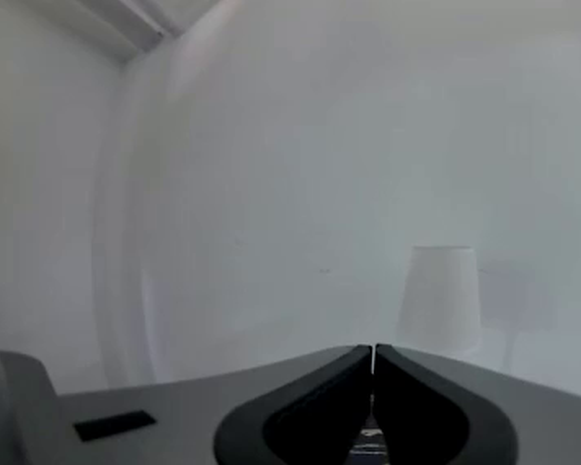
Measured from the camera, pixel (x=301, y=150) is 719 millimeters away.
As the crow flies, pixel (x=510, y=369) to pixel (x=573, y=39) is 1111 millimeters.
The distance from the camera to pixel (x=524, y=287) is 433 millimeters.
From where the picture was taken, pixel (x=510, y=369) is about 437 millimeters away.
